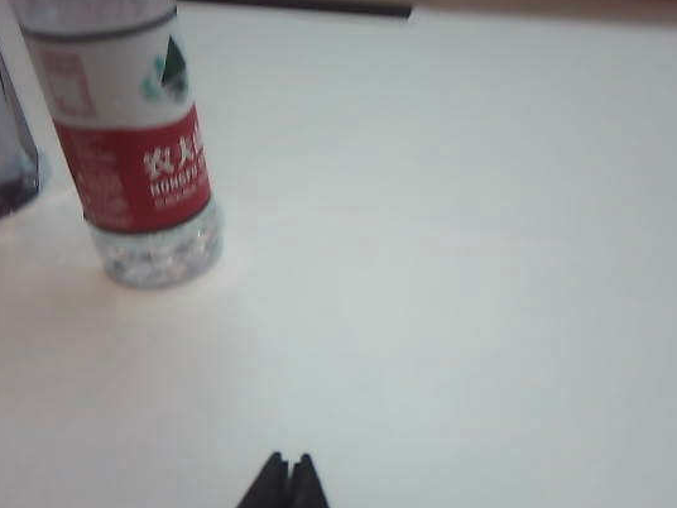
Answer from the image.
1. Which is the more distant of pixel (x=257, y=127) and pixel (x=455, y=319)?
pixel (x=257, y=127)
2. Checking: how far is pixel (x=293, y=145) from pixel (x=654, y=312)?
25.2 cm
3. Tell me the distance from the viewpoint to pixel (x=556, y=286).
28.9 cm
4. How far is pixel (x=179, y=308) from where the picture was taken?
28.6 cm
5. Let me know the depth of pixel (x=293, y=145).
41.1 cm
6. Please tell me the depth of pixel (x=334, y=343) as seen from the camera.
26.5 cm
7. How far is pixel (x=654, y=312) from where the picture was taken?
27.3 cm
